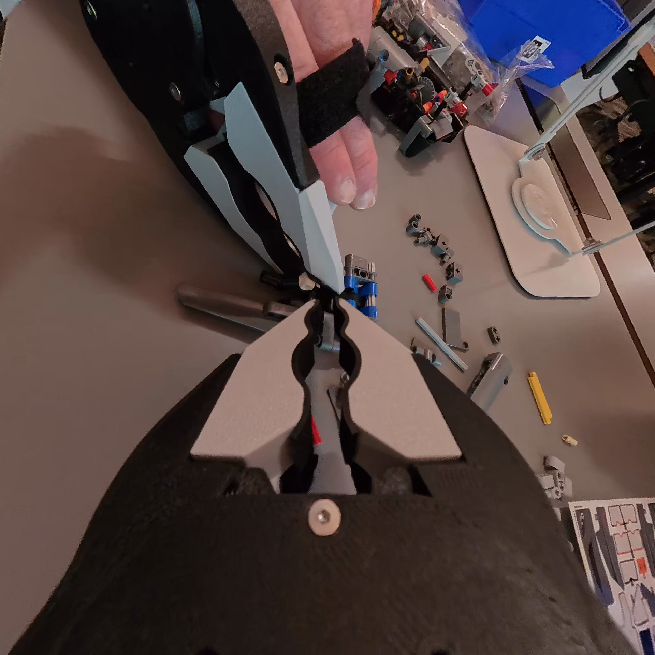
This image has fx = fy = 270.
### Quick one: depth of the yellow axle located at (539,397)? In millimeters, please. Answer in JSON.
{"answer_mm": 234}

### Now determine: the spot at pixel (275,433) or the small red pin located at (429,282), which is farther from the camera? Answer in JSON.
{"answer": "small red pin located at (429,282)"}

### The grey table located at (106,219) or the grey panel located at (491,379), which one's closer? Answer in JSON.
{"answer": "grey table"}

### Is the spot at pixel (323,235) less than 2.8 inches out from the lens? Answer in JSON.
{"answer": false}

